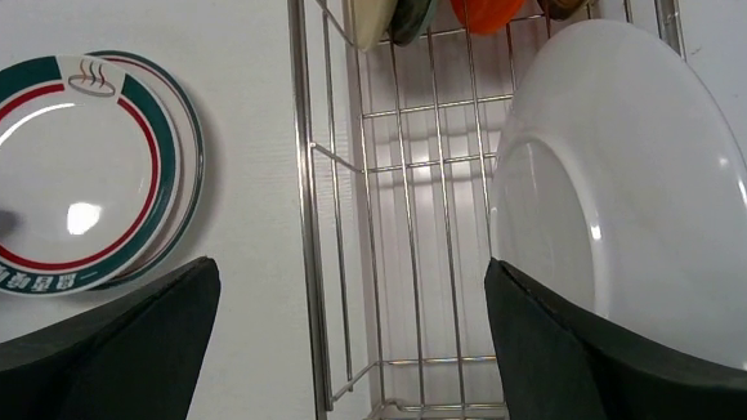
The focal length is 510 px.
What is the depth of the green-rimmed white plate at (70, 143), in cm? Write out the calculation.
Physical size ~ 19.4 cm
Opposite edges: (70, 57), (70, 291)
Apparent size = 291 - 57 = 234 px
Distance = focal length * physical size / apparent size = 510 * 19.4 / 234 = 42.3 cm
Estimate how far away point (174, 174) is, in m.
0.399
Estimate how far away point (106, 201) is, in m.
0.416
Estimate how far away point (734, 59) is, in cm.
33.8
